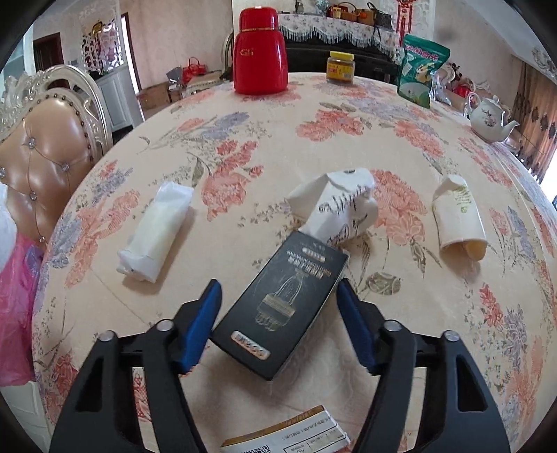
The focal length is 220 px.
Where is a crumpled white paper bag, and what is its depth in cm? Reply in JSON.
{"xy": [340, 205], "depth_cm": 14.2}
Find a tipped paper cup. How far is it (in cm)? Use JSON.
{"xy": [459, 219], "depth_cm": 15.2}
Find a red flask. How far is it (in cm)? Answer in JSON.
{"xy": [259, 53], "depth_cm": 35.9}
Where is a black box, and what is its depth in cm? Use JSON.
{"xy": [279, 300], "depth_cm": 10.6}
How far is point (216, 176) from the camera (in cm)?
23.5
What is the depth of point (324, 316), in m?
0.139
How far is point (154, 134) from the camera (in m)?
0.331
